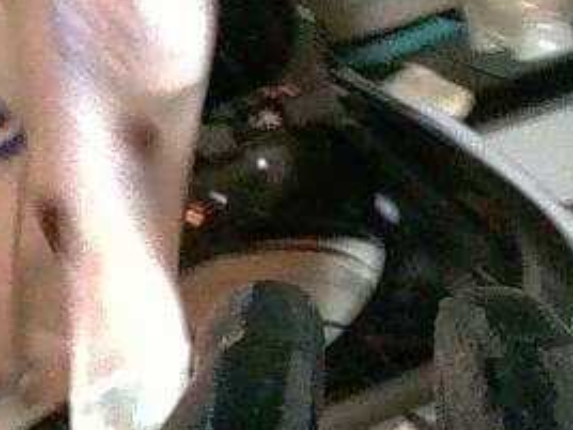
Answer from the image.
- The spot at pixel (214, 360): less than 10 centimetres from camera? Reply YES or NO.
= YES
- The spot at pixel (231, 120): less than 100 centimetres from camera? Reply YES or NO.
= YES
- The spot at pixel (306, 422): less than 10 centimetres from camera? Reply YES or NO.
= YES
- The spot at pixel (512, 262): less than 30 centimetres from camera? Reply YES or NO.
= NO
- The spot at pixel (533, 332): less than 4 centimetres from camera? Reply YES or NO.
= NO
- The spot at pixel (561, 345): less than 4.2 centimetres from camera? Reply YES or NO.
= NO
